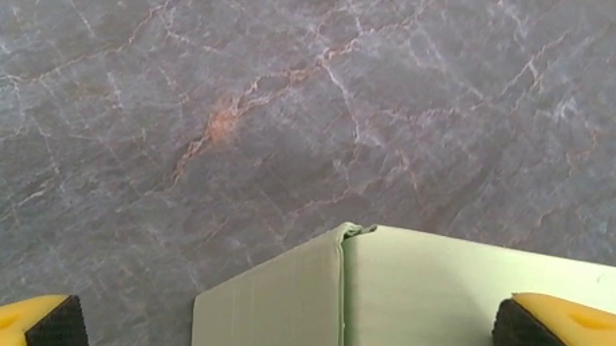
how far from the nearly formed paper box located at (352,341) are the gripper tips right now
About 0.5 inches.
